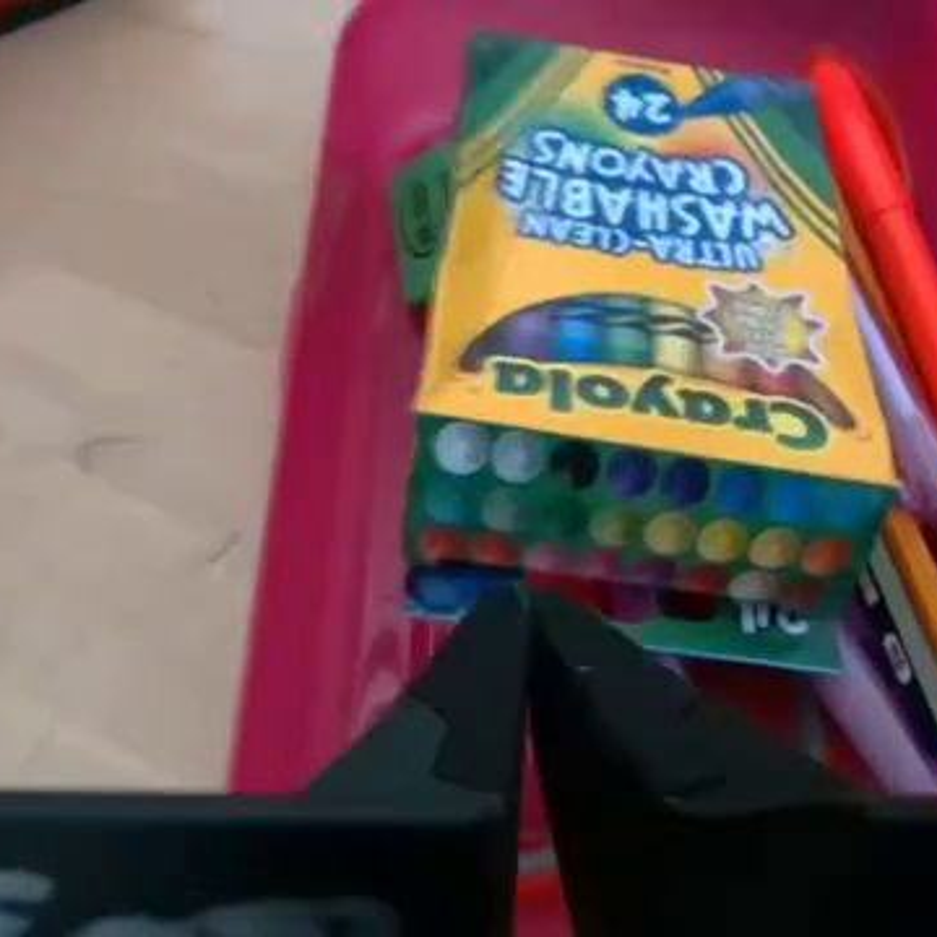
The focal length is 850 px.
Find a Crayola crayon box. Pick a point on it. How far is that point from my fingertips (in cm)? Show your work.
Where the fingertips would meet: at (522, 615), depth ≈ 10.9 cm
Crayola crayon box: at (657, 451), depth ≈ 11.7 cm
Ahead = object depth − fingertip depth = 11.7 − 10.9 = 0.8 cm
Right of the fingertips ≈ 1.9 cm
Down from the fingertips ≈ -2.1 cm
Total distance = √(ahead² + right² + down²) = √(0.8² + 1.9² + (-2.1)²) = 2.9 cm
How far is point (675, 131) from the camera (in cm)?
15.7
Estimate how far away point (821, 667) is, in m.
0.128
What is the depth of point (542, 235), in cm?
14.0
